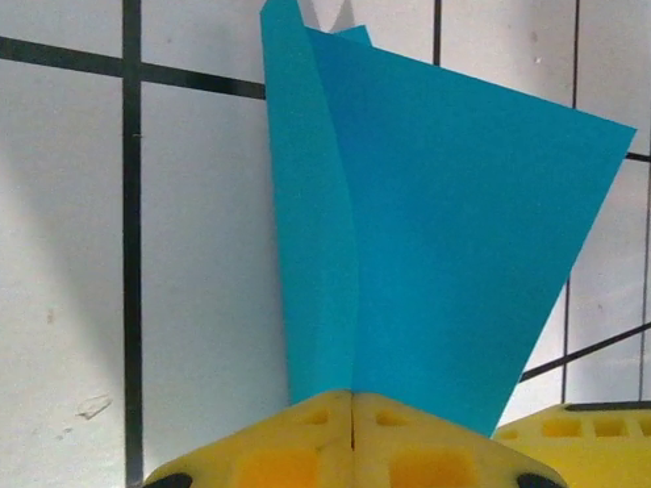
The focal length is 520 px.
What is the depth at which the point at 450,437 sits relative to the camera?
7.4 centimetres

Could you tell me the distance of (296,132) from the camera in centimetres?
11.8

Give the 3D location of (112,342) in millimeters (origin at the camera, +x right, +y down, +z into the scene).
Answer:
(-45, 21, 111)

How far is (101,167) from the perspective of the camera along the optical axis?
106 millimetres

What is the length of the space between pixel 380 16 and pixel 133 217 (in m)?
0.094

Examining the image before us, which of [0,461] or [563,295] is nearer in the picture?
[0,461]

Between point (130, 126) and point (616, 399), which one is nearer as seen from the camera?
point (130, 126)

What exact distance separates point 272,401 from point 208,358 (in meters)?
0.024

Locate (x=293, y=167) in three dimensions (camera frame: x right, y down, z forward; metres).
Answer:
(-0.007, -0.018, 0.120)

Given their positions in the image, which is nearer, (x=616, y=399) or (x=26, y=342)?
(x=26, y=342)

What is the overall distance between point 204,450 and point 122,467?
2.13 inches

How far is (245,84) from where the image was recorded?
126 millimetres

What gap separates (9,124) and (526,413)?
215mm

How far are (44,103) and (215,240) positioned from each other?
0.045 meters

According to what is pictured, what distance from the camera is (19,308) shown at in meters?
0.099

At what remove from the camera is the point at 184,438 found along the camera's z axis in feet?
0.403

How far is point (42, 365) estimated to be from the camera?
102 millimetres

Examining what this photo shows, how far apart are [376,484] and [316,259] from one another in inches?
2.36

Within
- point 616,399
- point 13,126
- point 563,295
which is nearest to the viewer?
point 13,126

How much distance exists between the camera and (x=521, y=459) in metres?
0.068

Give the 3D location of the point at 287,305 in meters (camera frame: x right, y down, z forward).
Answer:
(-0.010, 0.015, 0.132)

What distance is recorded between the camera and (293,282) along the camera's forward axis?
127 mm

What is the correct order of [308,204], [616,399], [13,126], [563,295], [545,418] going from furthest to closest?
[616,399] > [563,295] > [545,418] > [308,204] > [13,126]
